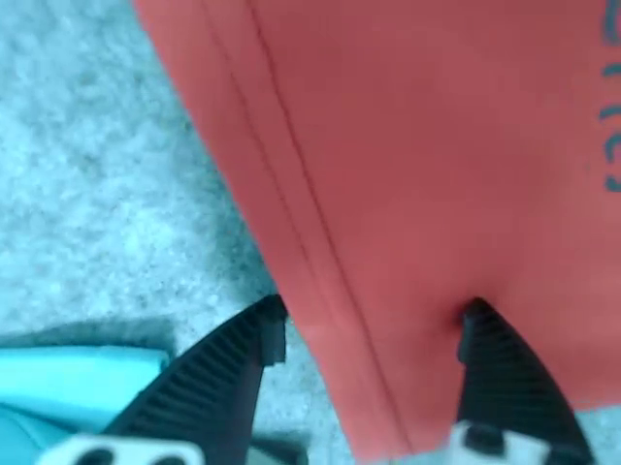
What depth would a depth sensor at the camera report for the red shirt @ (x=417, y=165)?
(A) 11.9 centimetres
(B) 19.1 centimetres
A
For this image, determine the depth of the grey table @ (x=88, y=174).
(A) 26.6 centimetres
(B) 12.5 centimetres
B
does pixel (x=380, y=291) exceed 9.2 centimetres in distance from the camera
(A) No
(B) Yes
B
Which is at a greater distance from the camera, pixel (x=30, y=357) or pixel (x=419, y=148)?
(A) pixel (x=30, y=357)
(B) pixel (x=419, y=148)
A
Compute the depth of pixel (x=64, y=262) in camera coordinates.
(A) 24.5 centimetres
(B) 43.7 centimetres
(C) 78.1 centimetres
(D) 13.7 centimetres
D
